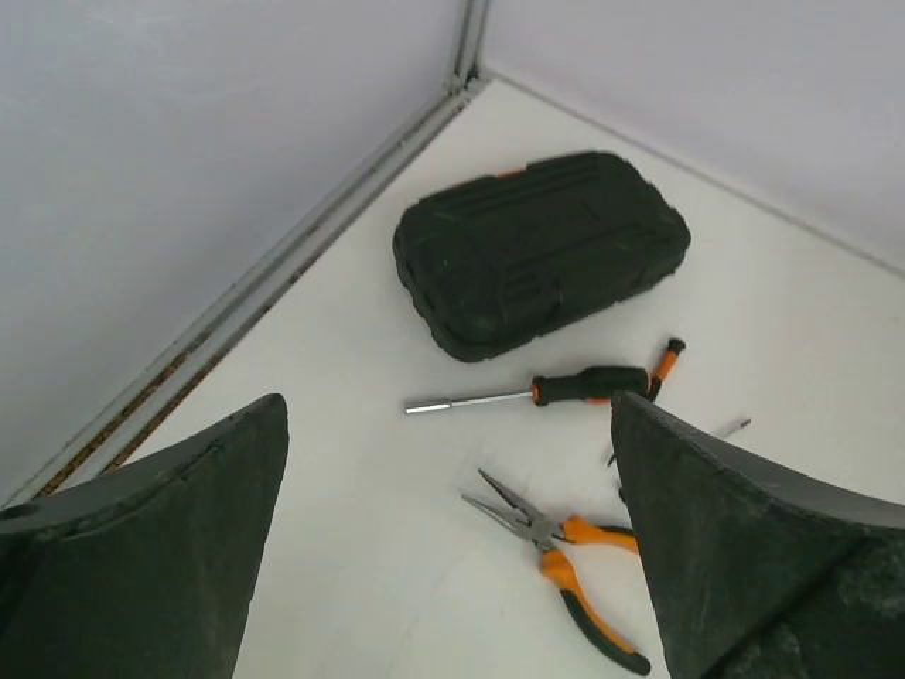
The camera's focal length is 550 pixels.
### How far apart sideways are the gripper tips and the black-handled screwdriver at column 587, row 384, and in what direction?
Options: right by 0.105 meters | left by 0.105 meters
right by 0.105 meters

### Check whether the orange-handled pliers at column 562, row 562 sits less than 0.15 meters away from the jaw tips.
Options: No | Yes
No

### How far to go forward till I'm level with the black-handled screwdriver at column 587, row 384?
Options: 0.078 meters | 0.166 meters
0.166 meters

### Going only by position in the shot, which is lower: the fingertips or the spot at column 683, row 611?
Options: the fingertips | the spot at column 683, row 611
the spot at column 683, row 611

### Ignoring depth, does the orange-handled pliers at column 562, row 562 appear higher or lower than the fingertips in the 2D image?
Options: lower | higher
lower

